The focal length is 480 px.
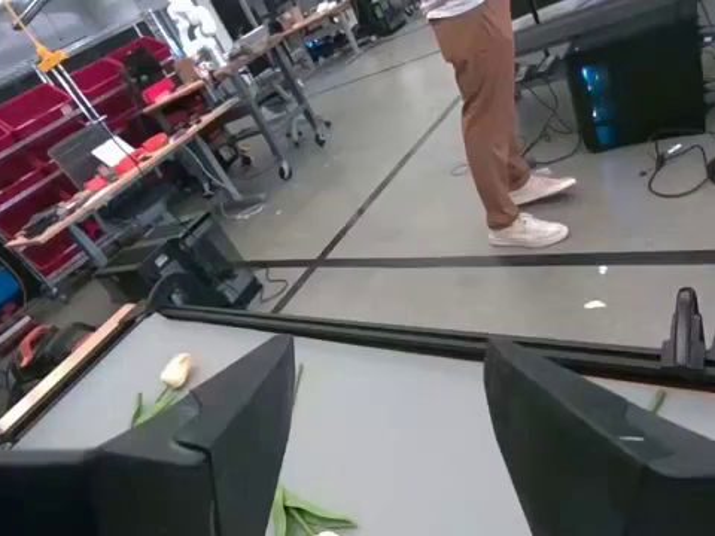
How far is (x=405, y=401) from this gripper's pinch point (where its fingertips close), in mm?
343

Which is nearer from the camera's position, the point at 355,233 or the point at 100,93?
the point at 355,233

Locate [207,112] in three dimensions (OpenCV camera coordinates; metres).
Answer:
(-1.184, -1.228, 3.779)

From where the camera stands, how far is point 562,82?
2692 mm

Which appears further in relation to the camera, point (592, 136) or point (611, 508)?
point (592, 136)

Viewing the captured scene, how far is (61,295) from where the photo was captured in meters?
4.085

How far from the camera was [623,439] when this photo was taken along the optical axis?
63mm

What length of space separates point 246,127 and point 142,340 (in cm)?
393.7

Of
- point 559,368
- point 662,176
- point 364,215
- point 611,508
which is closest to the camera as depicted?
point 611,508

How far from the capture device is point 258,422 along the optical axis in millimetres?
74

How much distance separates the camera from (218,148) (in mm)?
4462

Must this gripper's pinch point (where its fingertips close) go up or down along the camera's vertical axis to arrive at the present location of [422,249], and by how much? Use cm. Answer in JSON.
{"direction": "up", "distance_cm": 10.5}

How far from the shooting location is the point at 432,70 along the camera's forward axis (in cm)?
458.8

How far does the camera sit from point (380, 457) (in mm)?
398

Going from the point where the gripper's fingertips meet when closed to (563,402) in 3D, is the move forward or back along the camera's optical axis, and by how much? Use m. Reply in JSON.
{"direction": "back", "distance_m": 0.035}

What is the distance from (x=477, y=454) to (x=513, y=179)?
187.5 cm

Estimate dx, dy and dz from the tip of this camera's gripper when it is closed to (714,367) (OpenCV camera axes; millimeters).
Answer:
(228, 47, 211)

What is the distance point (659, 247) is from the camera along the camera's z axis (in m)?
1.598

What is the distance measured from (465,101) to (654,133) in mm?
967

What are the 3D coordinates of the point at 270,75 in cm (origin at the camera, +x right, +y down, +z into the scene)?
(-77.3, -170.3, 424.2)

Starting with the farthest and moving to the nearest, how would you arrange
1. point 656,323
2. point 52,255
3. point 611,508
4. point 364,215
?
point 52,255
point 364,215
point 656,323
point 611,508

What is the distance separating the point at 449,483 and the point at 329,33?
7142 mm

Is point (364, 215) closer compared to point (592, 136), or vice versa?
point (592, 136)

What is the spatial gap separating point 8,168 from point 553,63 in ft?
13.255

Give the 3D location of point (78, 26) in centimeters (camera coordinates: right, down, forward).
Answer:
(-259.9, -224.9, 439.9)

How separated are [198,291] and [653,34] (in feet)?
7.451

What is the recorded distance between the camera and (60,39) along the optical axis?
431.1cm
